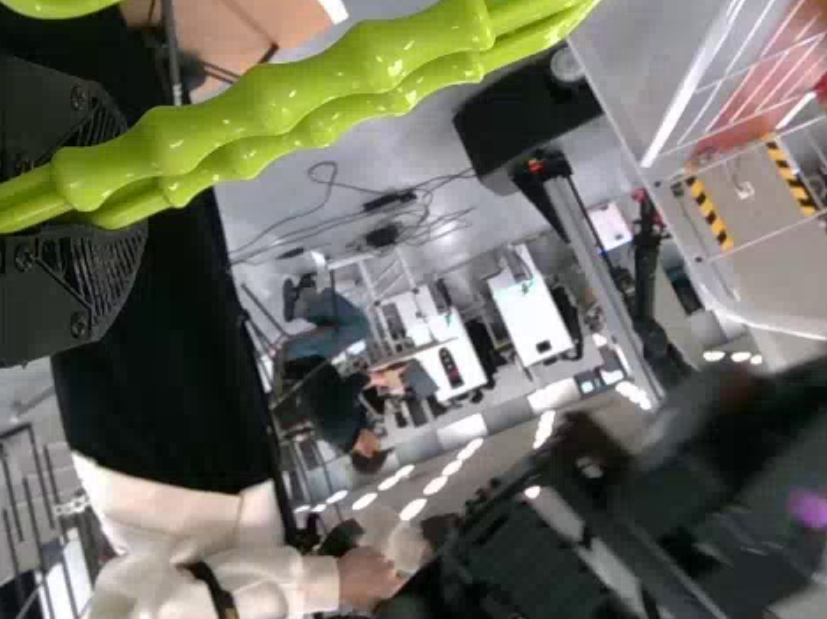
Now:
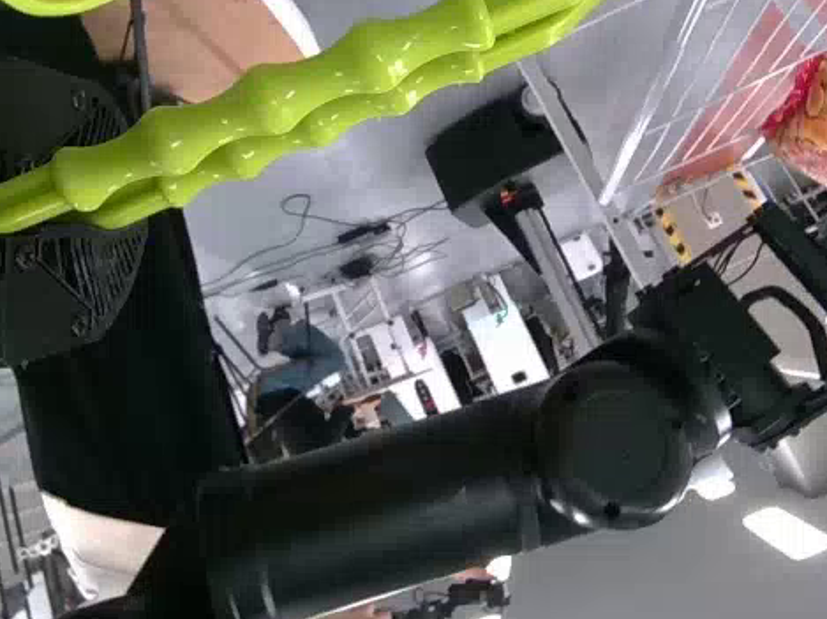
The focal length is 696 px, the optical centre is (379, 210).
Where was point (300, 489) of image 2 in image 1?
moved
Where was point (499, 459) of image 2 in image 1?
moved
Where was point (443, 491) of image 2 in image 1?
moved
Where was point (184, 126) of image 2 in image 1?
moved
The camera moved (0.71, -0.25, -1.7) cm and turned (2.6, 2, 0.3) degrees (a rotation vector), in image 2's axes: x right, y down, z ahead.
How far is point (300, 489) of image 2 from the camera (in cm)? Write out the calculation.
Same point in image 1: it moved, so can't triangulate
Estimated depth: about 32.9 cm
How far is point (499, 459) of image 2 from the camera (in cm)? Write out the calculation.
Same point in image 1: it moved, so can't triangulate
Estimated depth: about 32.5 cm
